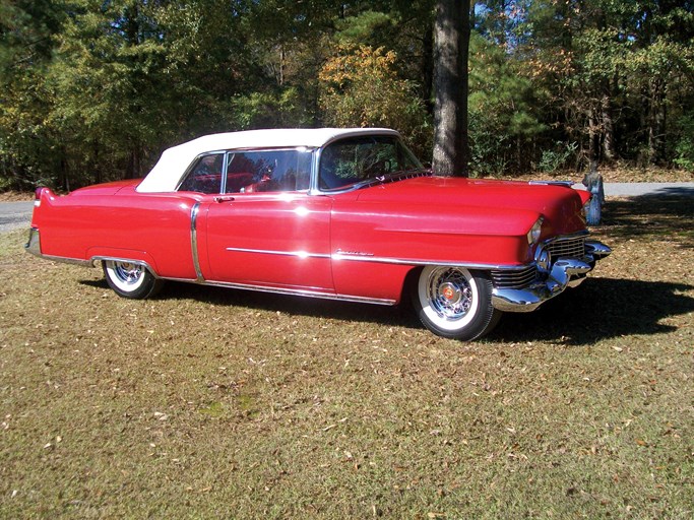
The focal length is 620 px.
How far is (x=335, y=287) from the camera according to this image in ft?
16.7

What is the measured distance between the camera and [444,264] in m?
4.56

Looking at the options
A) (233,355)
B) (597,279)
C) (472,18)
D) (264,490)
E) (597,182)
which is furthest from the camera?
(472,18)

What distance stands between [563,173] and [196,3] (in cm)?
1211

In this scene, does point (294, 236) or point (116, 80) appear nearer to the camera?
point (294, 236)

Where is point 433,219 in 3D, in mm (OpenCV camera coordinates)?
(642, -298, 4586)

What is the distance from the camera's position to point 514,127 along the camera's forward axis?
1933cm

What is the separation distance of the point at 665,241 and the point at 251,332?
6.02m

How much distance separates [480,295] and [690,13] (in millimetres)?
15711

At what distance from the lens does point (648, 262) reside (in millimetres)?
7094

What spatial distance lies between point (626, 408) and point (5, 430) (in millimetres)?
3764

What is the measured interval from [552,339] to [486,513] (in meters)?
2.21

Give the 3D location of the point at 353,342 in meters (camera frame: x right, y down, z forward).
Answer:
(0.05, 0.66, 4.93)

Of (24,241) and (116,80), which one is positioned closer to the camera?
(24,241)

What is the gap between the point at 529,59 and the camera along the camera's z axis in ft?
62.2

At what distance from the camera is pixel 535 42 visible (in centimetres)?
1888

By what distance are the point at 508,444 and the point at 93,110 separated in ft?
51.4

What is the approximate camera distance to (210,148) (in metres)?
5.89

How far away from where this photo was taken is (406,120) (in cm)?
1836

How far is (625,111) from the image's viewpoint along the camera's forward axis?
20.7m

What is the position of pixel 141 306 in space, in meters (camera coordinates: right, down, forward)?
(-2.05, 0.46, 6.17)

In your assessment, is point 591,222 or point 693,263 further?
point 591,222

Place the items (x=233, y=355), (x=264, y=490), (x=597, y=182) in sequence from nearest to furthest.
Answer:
(x=264, y=490) < (x=233, y=355) < (x=597, y=182)
